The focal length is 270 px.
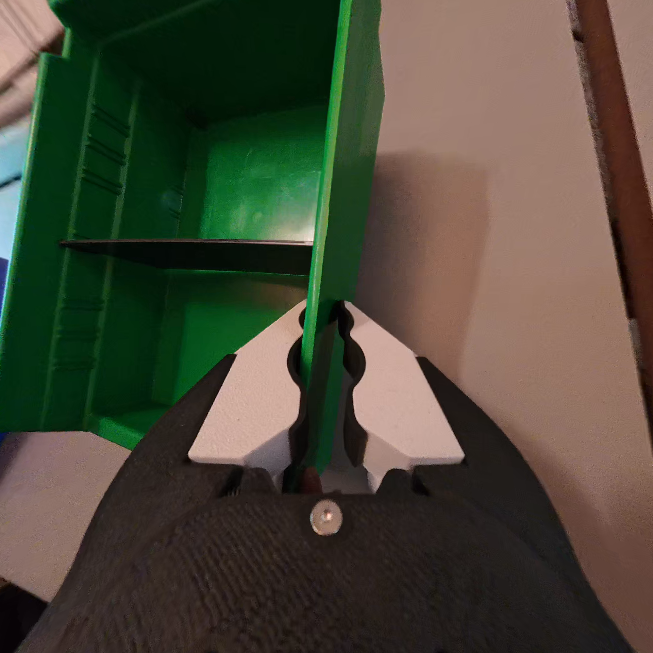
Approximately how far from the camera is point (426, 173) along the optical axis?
0.724 feet

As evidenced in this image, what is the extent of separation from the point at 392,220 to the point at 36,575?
0.51m

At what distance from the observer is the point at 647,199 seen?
0.17 meters

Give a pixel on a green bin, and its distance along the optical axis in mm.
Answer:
[339,198], 116 mm

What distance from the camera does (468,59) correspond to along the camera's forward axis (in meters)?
0.23

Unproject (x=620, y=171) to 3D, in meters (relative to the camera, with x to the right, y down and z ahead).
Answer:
(0.189, -0.099, 0.176)

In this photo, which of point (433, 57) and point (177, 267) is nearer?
point (177, 267)

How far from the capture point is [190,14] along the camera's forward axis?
16.7 cm

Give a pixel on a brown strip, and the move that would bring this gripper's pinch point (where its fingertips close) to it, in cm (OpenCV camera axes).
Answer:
[615,177], offset (18.6, -8.2, 2.4)

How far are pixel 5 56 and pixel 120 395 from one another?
14.78 inches

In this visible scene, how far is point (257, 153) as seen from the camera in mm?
221

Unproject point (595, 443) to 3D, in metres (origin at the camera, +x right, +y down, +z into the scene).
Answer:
(0.151, 0.065, 0.154)

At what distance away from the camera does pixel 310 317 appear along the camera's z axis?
0.10 metres

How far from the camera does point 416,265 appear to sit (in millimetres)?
209

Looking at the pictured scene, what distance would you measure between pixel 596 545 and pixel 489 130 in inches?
10.77

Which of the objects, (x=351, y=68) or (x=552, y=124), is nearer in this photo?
(x=351, y=68)

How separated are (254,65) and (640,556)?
1.201 feet

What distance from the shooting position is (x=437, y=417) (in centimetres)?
7.3

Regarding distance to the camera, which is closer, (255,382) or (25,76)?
(255,382)

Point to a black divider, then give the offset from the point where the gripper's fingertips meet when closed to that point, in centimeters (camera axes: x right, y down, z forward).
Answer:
(187,247), offset (-8.3, -3.3, 1.0)
